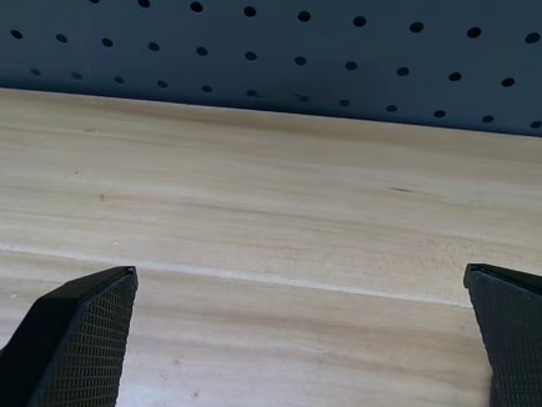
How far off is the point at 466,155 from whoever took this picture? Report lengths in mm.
Approximately 254 millimeters.
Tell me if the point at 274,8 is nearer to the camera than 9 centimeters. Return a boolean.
False
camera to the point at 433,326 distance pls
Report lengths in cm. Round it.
The camera is 20 centimeters from the point at 433,326.
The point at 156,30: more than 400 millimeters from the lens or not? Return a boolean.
False
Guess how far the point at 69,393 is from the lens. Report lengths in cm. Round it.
Around 7 centimeters.
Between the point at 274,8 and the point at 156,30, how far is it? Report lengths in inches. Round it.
Close to 2 inches.
